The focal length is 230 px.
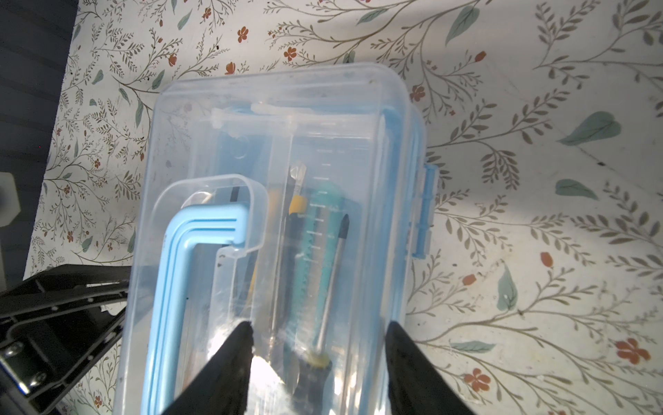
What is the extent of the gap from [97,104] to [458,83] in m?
0.51

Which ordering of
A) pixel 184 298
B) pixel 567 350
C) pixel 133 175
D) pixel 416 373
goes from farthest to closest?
pixel 133 175 → pixel 567 350 → pixel 184 298 → pixel 416 373

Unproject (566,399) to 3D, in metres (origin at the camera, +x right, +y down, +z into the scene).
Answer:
(0.165, 0.123, 0.155)

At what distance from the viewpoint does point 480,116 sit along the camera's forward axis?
18.2cm

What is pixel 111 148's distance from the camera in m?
0.36

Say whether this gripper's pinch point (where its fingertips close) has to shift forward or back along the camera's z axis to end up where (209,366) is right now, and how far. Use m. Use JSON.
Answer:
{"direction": "back", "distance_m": 0.025}

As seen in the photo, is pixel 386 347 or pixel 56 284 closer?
pixel 386 347

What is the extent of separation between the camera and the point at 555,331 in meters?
0.16

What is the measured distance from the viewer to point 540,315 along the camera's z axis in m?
0.16

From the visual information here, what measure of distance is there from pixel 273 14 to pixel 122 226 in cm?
33.6

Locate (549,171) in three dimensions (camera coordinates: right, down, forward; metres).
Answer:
(0.164, -0.020, 0.165)

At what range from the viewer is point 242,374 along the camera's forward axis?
0.08 metres

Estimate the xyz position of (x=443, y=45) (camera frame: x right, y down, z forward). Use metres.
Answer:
(0.104, -0.123, 0.195)

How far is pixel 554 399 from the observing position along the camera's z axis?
6.20 inches

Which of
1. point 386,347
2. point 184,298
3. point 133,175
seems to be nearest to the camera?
point 386,347

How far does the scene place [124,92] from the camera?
353 millimetres

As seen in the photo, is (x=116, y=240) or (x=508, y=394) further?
(x=116, y=240)

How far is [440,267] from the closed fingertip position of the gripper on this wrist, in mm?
135

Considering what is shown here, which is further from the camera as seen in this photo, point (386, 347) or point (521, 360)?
point (521, 360)

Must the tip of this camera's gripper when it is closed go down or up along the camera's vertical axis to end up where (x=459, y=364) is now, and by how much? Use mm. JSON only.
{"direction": "down", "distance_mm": 66}

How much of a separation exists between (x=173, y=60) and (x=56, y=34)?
34.8cm

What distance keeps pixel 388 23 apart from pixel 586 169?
186 millimetres

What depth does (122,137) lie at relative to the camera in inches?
13.71

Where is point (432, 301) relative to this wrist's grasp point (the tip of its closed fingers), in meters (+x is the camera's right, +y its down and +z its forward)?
(0.092, 0.024, 0.093)

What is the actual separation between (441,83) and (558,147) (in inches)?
3.65

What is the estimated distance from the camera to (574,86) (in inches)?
6.41

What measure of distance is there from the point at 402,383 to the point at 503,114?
19.2 cm
